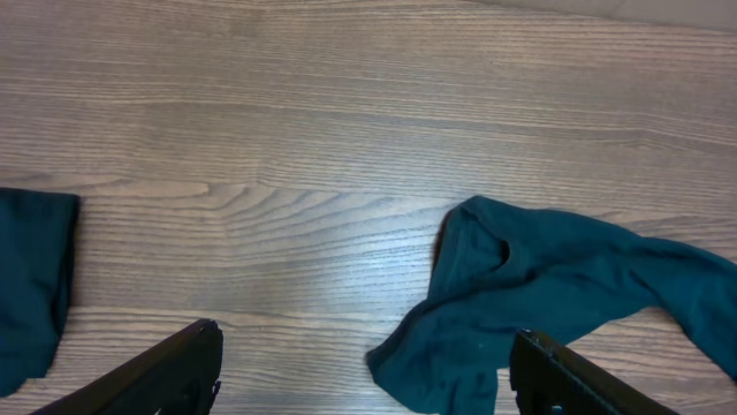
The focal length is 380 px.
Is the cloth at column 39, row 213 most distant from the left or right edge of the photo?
right
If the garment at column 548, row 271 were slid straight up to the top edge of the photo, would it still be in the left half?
no
